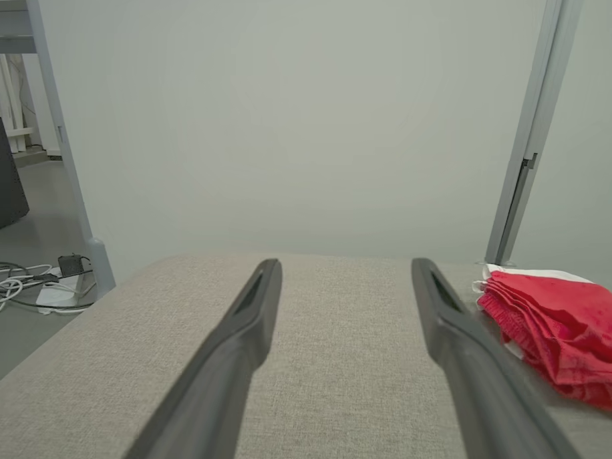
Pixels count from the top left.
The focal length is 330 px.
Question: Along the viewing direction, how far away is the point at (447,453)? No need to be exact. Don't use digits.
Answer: twenty centimetres

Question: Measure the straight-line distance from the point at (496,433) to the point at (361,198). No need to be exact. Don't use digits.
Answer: seventy centimetres

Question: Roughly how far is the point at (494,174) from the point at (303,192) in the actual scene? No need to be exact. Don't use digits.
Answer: forty-two centimetres

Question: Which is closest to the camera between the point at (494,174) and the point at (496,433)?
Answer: the point at (496,433)

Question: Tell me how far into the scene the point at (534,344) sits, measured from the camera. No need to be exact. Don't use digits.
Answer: twenty-four centimetres

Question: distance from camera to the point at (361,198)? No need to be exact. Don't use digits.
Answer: seventy-three centimetres

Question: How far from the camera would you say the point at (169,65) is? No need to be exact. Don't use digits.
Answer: sixty-seven centimetres

